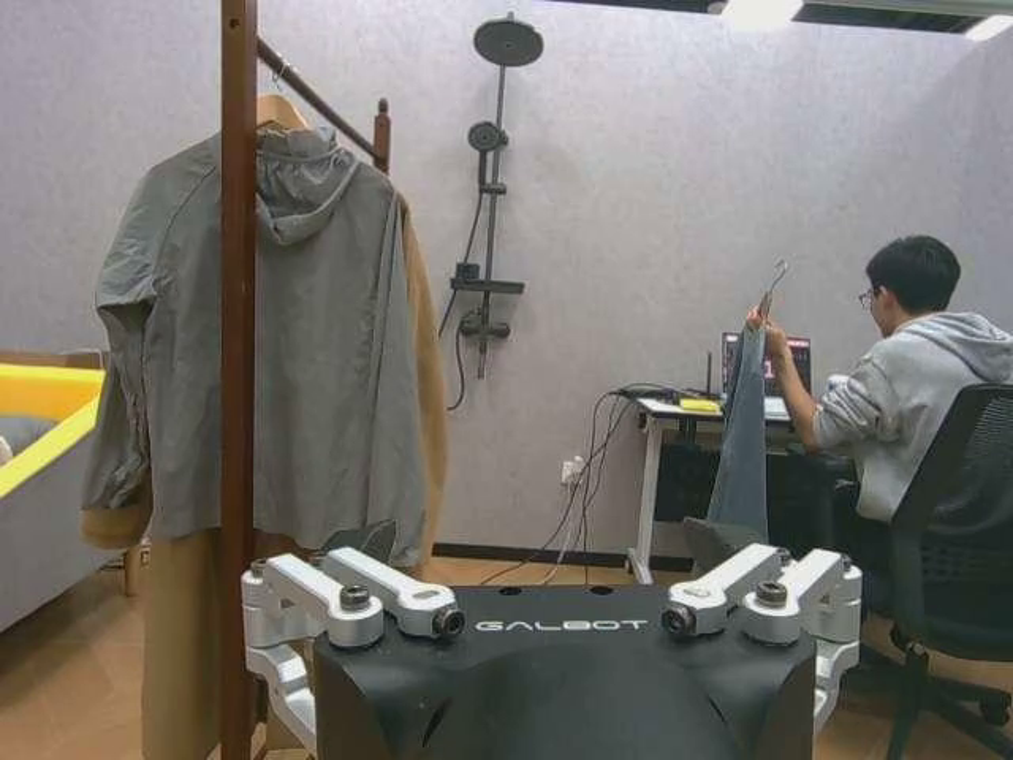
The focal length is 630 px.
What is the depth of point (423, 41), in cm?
235.1
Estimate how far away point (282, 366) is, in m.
1.042
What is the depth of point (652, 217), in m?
2.436
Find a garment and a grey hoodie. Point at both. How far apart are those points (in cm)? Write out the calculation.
Garment: pixel (342, 463), depth ≈ 104.5 cm
Grey hoodie: pixel (895, 399), depth ≈ 145.4 cm
Difference across the image ≈ 118.7 cm
Depth difference = 145.4 − 104.5 = 40.9 cm
Distance = √(difference across the image² + depth difference²) = √(118.7² + 40.9²) = 125.5 cm
